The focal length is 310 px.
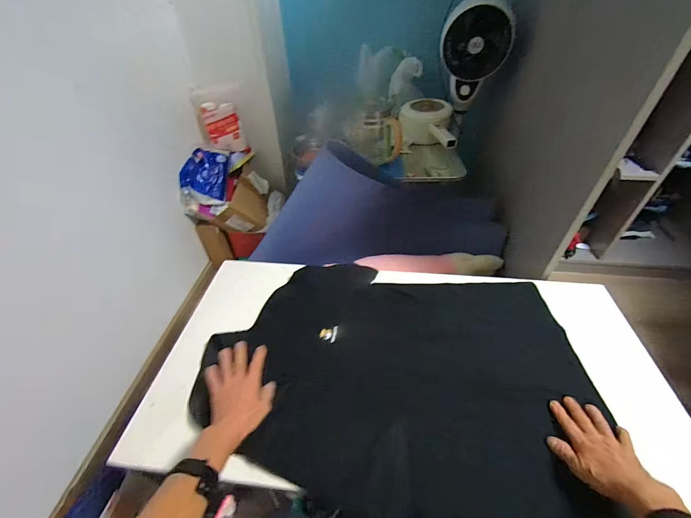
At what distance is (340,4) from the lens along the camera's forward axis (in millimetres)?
1202

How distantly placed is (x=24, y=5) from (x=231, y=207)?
0.808 metres

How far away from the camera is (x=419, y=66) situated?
120.3 centimetres

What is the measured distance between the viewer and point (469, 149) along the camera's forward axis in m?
1.276

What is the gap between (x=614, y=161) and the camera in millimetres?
576

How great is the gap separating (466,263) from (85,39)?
1.094m

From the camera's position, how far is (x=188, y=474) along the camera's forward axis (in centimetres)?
38.2

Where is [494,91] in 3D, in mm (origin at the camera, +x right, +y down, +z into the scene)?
(537, -605, 1116)

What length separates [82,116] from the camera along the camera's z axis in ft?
1.901

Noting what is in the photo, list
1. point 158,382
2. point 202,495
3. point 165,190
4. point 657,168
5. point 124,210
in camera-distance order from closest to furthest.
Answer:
point 202,495 < point 158,382 < point 124,210 < point 165,190 < point 657,168

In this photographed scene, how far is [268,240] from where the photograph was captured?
1044 mm

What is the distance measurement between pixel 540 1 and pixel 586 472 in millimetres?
1166

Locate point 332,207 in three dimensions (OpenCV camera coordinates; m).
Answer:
(-0.042, -0.169, 1.005)

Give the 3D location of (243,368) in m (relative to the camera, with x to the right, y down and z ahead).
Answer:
(-0.186, 0.200, 0.569)

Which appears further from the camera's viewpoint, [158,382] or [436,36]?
[436,36]

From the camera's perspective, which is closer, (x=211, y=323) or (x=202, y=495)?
(x=202, y=495)

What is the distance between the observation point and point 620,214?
47.17 inches

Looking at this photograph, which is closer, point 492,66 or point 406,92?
point 492,66

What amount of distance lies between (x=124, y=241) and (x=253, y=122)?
2.432 feet

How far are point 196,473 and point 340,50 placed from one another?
1453 mm

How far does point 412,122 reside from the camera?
3.754 feet

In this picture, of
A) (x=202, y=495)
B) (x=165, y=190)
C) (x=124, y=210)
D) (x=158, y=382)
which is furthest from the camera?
(x=165, y=190)

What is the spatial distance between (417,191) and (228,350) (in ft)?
2.541
